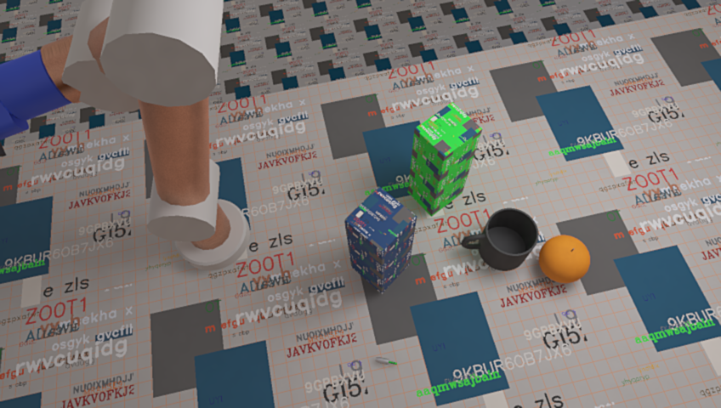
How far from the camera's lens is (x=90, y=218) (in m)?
0.953

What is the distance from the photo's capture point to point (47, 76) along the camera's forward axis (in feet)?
1.966

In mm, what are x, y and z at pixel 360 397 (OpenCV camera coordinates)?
(1, 306, 796)

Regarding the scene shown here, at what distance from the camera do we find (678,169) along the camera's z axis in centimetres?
95.6

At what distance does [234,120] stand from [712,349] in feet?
3.121

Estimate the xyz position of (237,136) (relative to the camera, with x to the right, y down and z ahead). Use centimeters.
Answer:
(-25.0, -13.8, 102.5)

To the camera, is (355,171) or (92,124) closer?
(355,171)

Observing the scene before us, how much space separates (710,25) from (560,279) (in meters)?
0.742

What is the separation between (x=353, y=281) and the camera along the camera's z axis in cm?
88.1

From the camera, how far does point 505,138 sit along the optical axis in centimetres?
100.1

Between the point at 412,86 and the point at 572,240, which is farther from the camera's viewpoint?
the point at 412,86

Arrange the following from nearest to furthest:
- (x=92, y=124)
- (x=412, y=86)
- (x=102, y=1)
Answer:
(x=102, y=1), (x=412, y=86), (x=92, y=124)

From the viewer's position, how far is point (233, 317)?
0.860 meters

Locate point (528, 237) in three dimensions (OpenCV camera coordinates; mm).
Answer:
(291, 58, 873)

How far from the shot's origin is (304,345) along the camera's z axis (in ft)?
2.739

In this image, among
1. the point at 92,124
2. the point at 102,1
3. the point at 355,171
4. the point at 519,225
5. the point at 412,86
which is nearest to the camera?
the point at 102,1

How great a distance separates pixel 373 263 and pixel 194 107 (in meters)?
0.354

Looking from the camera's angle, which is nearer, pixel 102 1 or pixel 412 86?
pixel 102 1

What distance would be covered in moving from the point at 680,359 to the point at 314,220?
64.9 cm

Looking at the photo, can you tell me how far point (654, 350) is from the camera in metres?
0.812

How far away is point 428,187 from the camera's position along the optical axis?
0.859 metres

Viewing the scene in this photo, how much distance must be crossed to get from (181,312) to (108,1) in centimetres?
50.2

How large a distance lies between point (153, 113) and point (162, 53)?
0.394 feet
